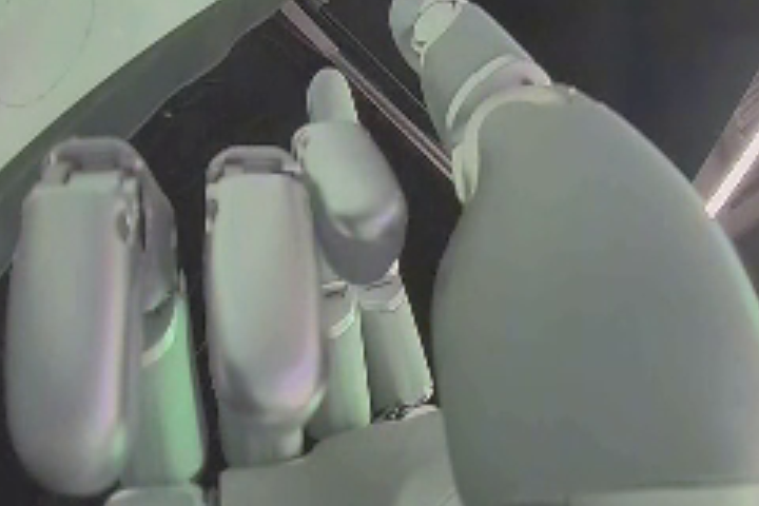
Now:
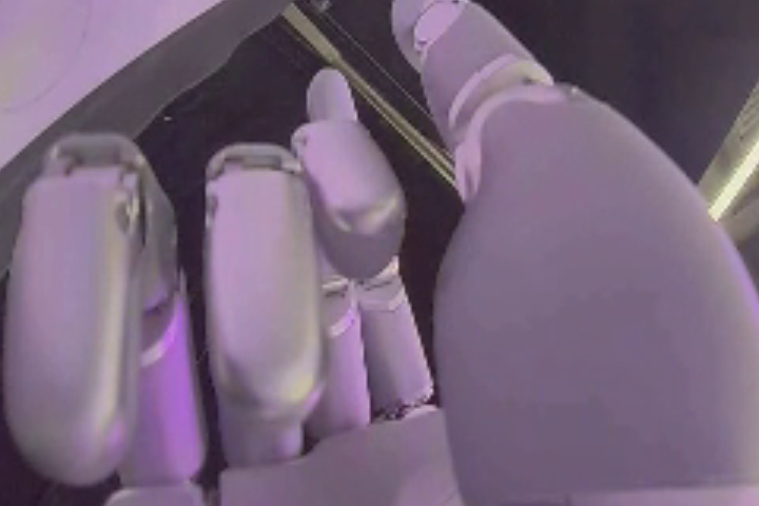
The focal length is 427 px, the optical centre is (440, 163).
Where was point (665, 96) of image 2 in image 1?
[662, 90]
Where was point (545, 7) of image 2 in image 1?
[540, 5]
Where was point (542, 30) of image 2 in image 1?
[538, 25]
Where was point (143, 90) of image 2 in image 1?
[145, 85]
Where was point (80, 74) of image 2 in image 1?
[84, 70]
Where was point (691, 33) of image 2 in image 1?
[687, 27]
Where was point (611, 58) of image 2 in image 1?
[608, 53]
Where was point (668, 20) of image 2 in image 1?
[665, 15]
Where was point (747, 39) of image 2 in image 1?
[744, 33]
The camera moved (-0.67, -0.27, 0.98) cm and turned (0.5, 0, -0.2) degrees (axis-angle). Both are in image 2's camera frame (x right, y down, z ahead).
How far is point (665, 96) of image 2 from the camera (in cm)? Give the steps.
Same point in image 1: (662, 90)
Lens distortion: too large to triangulate
Depth ~ 116.2 cm
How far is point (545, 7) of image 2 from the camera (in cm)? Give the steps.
Same point in image 1: (540, 5)
Lens distortion: too large to triangulate
Depth ~ 112.5 cm
